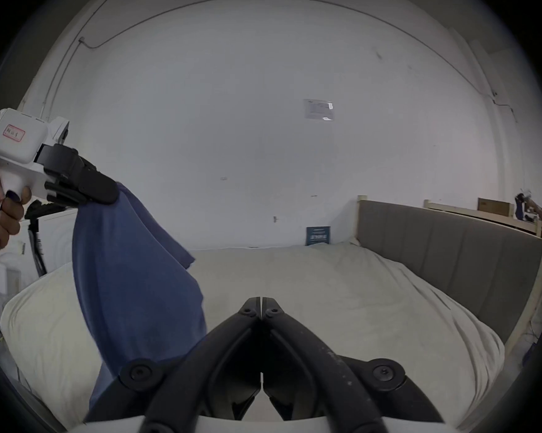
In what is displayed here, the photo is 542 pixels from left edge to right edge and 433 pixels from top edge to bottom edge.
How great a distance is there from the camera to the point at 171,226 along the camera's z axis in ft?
3.72

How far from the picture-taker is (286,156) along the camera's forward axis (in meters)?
1.12

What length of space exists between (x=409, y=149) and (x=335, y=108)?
762 mm

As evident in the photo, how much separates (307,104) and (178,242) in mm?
1360

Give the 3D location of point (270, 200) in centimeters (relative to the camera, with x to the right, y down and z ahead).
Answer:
(-0.5, -10.6, 115.6)

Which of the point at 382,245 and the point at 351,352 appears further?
the point at 382,245

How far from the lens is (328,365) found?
4.5 cm

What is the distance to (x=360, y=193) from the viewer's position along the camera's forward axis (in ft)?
3.89

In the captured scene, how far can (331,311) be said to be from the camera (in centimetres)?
46.6

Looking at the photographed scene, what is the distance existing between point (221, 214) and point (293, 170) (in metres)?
0.56

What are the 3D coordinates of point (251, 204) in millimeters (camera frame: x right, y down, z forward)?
(-127, -80, 1151)

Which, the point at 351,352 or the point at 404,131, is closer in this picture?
the point at 351,352

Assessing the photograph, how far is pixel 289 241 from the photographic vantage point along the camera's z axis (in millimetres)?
1200

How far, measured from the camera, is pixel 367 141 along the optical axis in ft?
3.72

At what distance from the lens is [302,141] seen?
43.83 inches

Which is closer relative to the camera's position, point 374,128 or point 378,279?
point 378,279

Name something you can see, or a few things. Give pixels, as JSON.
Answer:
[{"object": "grey padded headboard", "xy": [449, 261]}, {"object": "shirt", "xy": [134, 273]}]

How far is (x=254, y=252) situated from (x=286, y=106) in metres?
1.00
